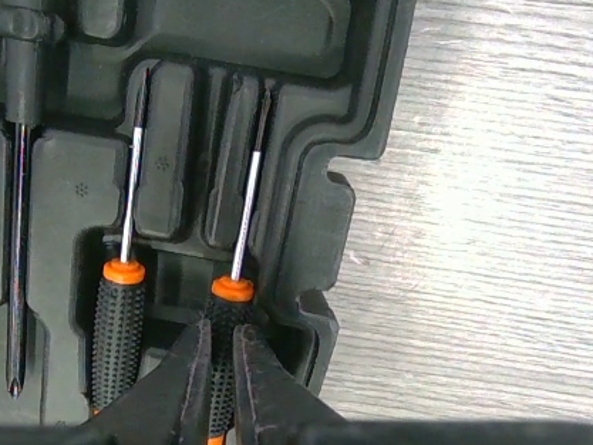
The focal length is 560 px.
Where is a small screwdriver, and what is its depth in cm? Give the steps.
Location: (229, 300)
Edges: (208, 302), (250, 310)
Size in pixels = sqrt((250 - 208)^2 + (310 - 302)^2) = 43 px
True size: about 1.1 cm
Distance from the camera = focal length * true size / size in pixels = 560 * 1.1 / 43 = 14.3 cm
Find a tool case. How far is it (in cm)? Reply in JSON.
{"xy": [296, 9], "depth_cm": 13.7}
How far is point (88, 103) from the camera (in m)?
0.143
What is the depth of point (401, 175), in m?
0.158
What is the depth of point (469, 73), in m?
0.147
